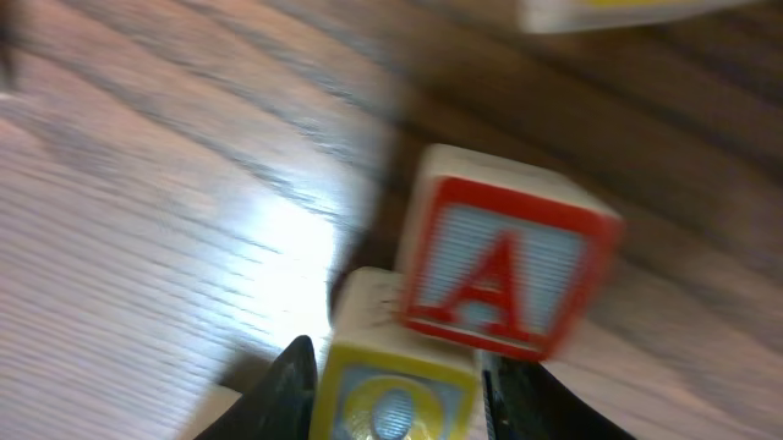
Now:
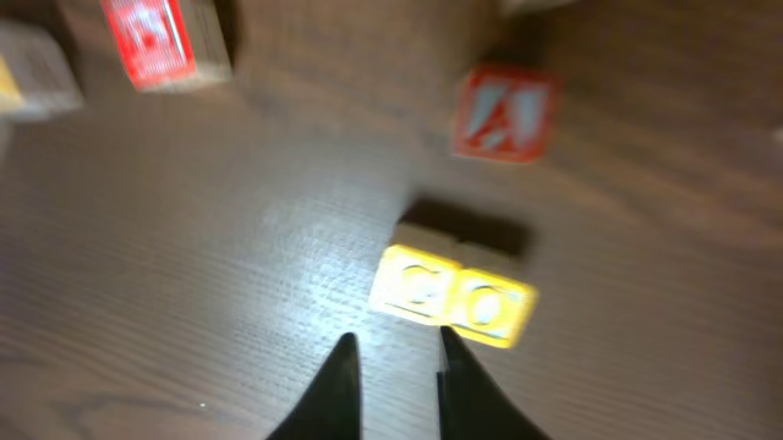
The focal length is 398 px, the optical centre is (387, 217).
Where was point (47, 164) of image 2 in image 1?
out of view
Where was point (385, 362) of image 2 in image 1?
out of view
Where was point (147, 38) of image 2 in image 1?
out of view
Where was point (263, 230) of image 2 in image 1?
[91, 347]
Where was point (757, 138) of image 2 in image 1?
out of view
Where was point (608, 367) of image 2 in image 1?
out of view
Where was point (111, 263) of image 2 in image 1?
out of view
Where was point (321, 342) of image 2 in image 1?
out of view
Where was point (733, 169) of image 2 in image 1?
out of view
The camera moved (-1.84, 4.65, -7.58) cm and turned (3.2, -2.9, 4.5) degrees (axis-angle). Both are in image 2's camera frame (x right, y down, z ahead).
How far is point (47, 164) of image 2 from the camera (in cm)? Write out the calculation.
In image 1: out of view, so can't triangulate
Estimated depth ≈ 20.1 cm
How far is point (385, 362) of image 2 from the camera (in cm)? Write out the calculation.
In image 1: out of view, so can't triangulate
Estimated depth ≈ 20.9 cm
